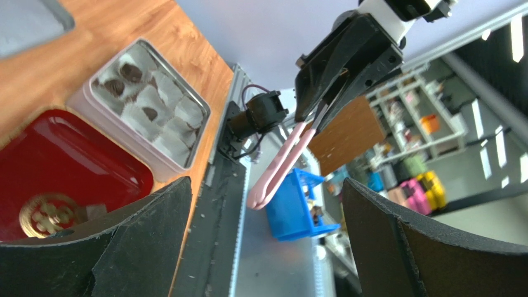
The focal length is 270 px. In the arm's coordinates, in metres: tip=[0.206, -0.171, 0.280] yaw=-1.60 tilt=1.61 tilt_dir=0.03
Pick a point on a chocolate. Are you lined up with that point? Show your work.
Chocolate: pixel (130, 72)
Going straight down, the gripper lands at: (49, 280)
Offset right in the picture ≈ -0.051 m (as if seen from straight overhead; perspective puts the point's pixel right of the landing spot)
Offset up in the picture ≈ 0.309 m
Picture right, in the arm's axes = (cos(yaw), sin(yaw)) = (cos(-1.60), sin(-1.60)) = (-0.029, -1.000)
Picture up, in the arm's axes = (-sin(yaw), cos(yaw)) = (1.000, -0.029)
Move = offset right * picture right + offset up * picture up = -0.051 * (-0.029, -1.000) + 0.309 * (1.000, -0.029) = (0.310, 0.042) m
New position = tip + move = (0.206, -0.171) + (0.310, 0.042) = (0.516, -0.129) m
Length of the move = sqrt(0.310^2 + 0.042^2) = 0.313 m
Lined up (within 0.02 m)? 0.313 >= 0.02, so no
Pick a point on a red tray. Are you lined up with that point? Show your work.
Red tray: pixel (68, 171)
Going straight down, the gripper lands at: (49, 280)
Offset right in the picture ≈ -0.040 m (as if seen from straight overhead; perspective puts the point's pixel right of the landing spot)
Offset up in the picture ≈ 0.113 m
Picture right, in the arm's axes = (cos(yaw), sin(yaw)) = (cos(-1.60), sin(-1.60)) = (-0.029, -1.000)
Picture up, in the arm's axes = (-sin(yaw), cos(yaw)) = (1.000, -0.029)
Move = offset right * picture right + offset up * picture up = -0.040 * (-0.029, -1.000) + 0.113 * (1.000, -0.029) = (0.114, 0.037) m
New position = tip + move = (0.206, -0.171) + (0.114, 0.037) = (0.320, -0.134) m
Length of the move = sqrt(0.114^2 + 0.037^2) = 0.120 m
Lined up (within 0.02 m)? 0.120 >= 0.02, so no
